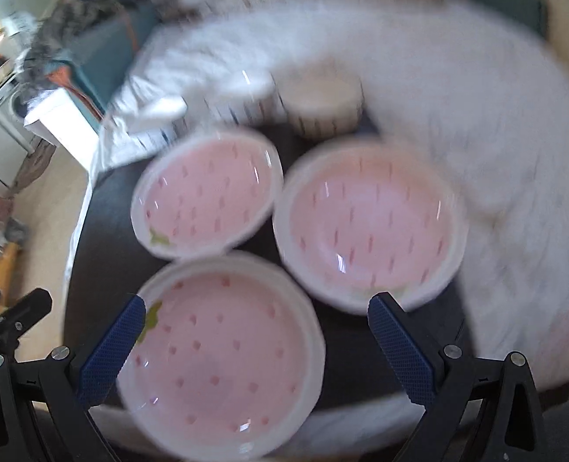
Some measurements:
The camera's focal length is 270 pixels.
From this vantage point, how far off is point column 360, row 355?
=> Point column 360, row 355 sits about 21.9 cm away.
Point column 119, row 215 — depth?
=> Somewhere near 35.2 cm.
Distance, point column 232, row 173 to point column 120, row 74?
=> That's roughly 62.7 cm.
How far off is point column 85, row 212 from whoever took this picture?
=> It's roughly 38.0 cm from the lens.
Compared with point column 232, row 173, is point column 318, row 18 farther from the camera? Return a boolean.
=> True
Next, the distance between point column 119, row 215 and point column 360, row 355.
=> About 37.1 cm, straight-line.
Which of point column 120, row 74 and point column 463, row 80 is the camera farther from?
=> That's point column 120, row 74.
